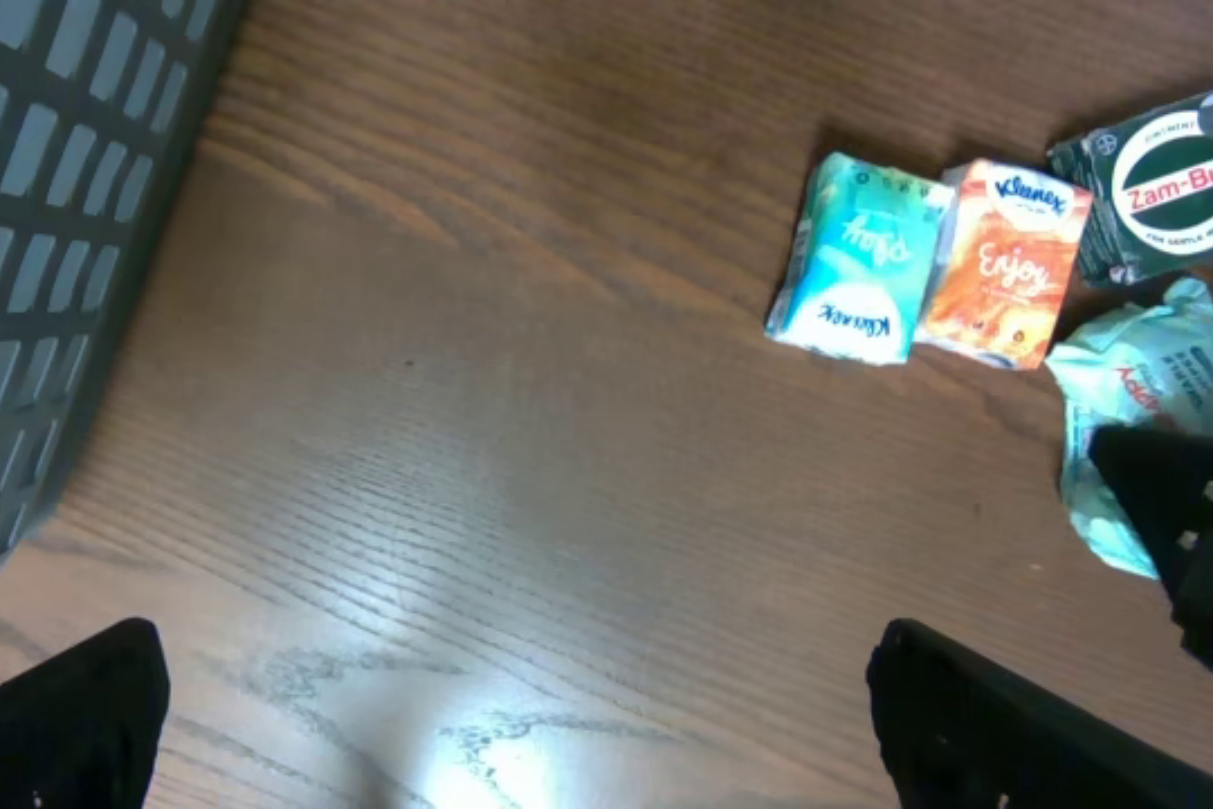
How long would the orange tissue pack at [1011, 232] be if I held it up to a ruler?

7.3 centimeters

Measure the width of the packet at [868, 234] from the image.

5.1 centimeters

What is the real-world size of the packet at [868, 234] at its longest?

7.5 centimeters

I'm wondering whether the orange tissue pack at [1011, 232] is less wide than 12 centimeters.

yep

